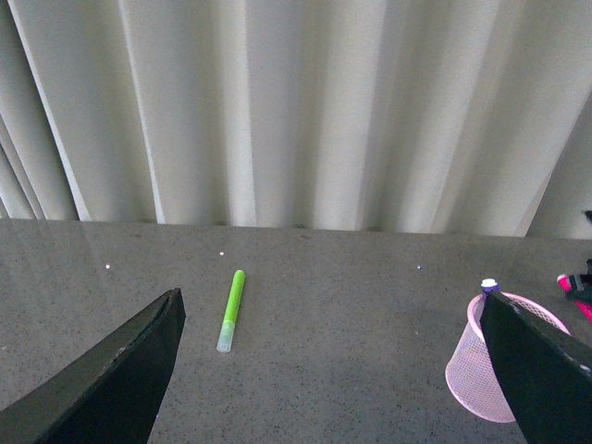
Prompt: i need the depth for pixel [32, 293]
Give it in metres.
Response: 0.493

Prompt: What's the depth to pixel [233, 113]? Give it in metres.
Response: 0.556

Prompt: Pixel [423, 403] is how far from the camera? Give it in metres.
Response: 0.381

Prompt: Quick check: how far is pixel [233, 113] from pixel [407, 386]? Give it in metres.
Response: 0.435

